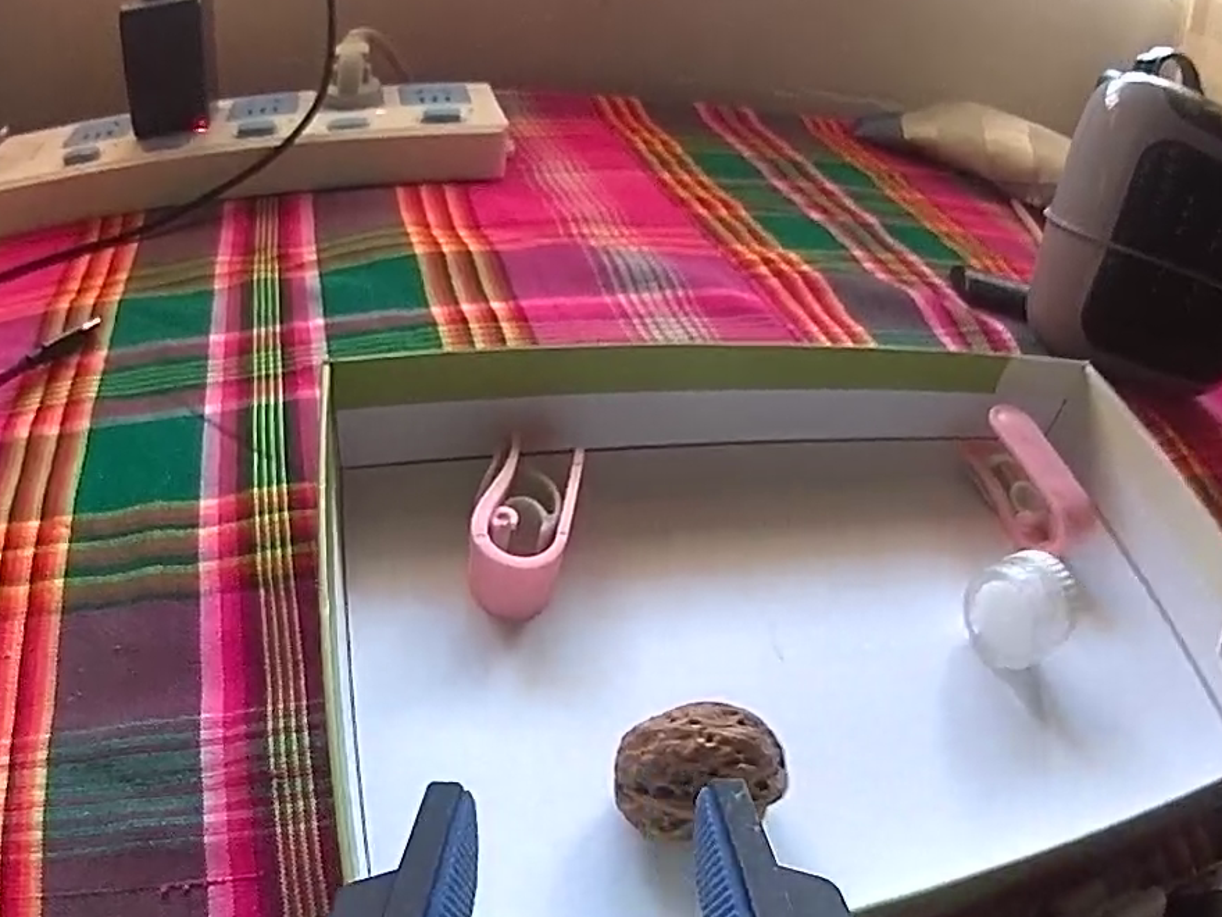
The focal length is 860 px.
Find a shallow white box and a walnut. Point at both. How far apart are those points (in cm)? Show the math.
Shallow white box: at (786, 530), depth ≈ 22.4 cm
Walnut: at (678, 749), depth ≈ 14.7 cm
Offset in the image plane ≈ 5.8 cm
Depth offset = 22.4 - 14.7 = 7.7 cm
Total distance = sqrt(offset in the image plane^2 + depth offset^2) = sqrt(5.8^2 + 7.7^2) = 9.6 cm
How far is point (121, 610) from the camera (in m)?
0.184
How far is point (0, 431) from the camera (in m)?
0.216
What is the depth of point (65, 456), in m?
0.213
